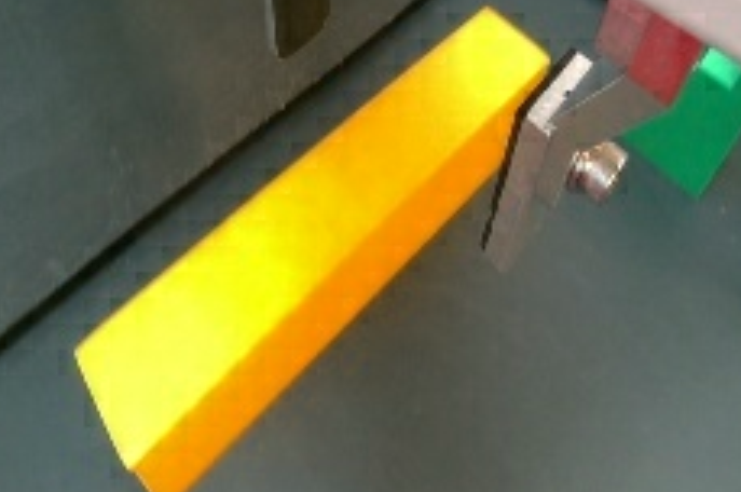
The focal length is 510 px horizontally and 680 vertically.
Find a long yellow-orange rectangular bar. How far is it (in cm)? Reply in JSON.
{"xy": [186, 364], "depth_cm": 15.5}
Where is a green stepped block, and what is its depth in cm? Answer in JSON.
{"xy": [690, 144], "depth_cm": 22.2}
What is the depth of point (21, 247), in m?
0.191
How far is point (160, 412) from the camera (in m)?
0.148
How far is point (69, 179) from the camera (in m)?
0.199
